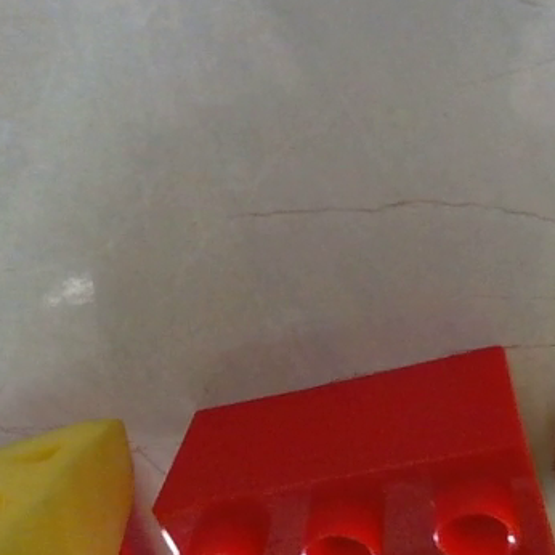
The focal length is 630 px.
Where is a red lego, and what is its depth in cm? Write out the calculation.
Position in the image: (384, 483)
Opposite edges: (177, 547), (532, 470)
Apparent size = √((532 − 177)² + (547 − 470)²) = 363 px
Physical size ≈ 4.6 cm
Distance = focal length × physical size / apparent size = 630 × 4.6 / 363 = 8.0 cm
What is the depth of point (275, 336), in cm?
9.0
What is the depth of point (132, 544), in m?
0.110
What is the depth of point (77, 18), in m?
0.075
